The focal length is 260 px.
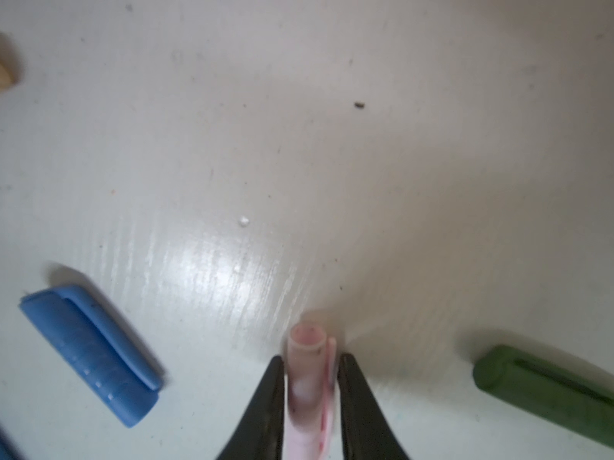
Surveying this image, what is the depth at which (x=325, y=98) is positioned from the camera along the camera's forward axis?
0.240ft

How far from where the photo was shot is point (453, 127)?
7.3 cm

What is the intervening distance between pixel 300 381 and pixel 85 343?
7.6cm

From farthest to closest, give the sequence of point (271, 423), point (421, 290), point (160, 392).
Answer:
point (160, 392) > point (421, 290) > point (271, 423)

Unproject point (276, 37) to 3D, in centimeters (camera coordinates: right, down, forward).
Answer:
(-0.8, -5.0, 7.0)

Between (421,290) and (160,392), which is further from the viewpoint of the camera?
(160,392)

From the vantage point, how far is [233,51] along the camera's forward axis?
71 millimetres

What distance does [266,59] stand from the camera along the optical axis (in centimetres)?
7.1

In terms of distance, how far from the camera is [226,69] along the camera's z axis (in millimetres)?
72

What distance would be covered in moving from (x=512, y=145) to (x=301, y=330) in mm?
85

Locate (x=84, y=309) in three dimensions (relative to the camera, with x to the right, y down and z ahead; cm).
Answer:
(-7.7, 2.6, 9.2)

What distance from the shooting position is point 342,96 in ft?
0.238

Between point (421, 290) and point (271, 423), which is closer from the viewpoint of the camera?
point (271, 423)

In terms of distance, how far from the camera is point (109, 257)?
3.61 inches

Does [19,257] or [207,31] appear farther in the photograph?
[19,257]

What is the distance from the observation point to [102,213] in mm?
87

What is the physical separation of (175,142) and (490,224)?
0.100 m

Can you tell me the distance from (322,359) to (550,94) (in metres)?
0.100

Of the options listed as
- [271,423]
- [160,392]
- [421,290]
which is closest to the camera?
[271,423]

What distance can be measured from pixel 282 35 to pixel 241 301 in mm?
79

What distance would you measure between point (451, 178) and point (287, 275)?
0.059 metres

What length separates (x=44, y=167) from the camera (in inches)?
3.32

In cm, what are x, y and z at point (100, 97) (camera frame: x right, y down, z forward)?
(-6.1, -3.7, 7.7)
